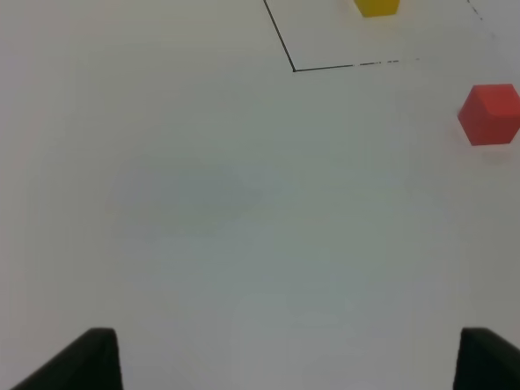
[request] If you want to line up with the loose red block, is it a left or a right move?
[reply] right
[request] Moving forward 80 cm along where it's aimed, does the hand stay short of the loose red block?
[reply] nope
